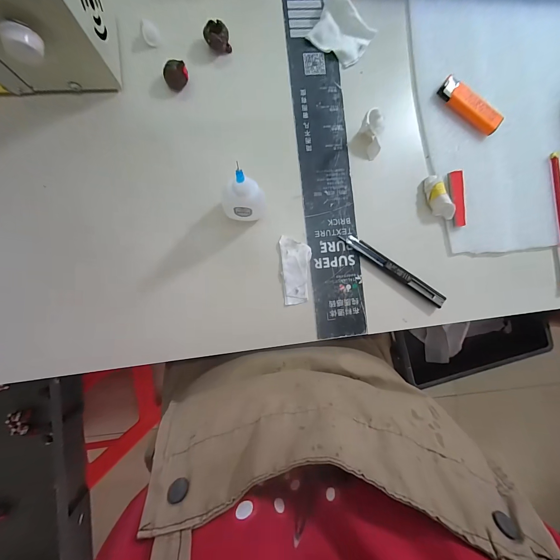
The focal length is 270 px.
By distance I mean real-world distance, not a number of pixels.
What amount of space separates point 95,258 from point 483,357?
151.9 cm

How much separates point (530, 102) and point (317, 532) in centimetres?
49.1

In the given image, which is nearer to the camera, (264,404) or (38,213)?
(264,404)

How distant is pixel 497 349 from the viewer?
1.207 meters

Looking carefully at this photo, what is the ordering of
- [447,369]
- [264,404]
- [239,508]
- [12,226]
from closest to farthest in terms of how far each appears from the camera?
[239,508] < [264,404] < [12,226] < [447,369]

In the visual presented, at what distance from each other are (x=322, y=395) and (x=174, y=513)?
113 millimetres

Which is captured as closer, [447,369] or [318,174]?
[318,174]

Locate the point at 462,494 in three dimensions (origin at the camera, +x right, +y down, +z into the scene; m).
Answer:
(0.108, 0.127, 0.160)

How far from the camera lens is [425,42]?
319 mm

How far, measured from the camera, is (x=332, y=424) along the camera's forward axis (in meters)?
0.167

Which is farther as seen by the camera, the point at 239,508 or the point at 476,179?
the point at 476,179

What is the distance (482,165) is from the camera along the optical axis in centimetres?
32.4

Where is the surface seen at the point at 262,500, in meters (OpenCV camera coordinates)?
(-0.011, 0.133, 0.163)

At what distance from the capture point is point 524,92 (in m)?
0.328

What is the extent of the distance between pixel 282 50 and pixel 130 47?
165 millimetres

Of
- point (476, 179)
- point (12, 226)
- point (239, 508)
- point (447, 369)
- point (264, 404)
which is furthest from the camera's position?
point (447, 369)

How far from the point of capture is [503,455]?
157.2cm

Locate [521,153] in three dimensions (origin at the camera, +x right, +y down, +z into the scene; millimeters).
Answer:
(292, -153, 327)

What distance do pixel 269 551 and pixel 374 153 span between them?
14.04 inches

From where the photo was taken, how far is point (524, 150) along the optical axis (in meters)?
0.327

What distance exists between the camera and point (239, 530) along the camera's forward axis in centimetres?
15.0

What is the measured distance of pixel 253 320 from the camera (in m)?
0.341

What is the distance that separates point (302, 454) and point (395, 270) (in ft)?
0.743
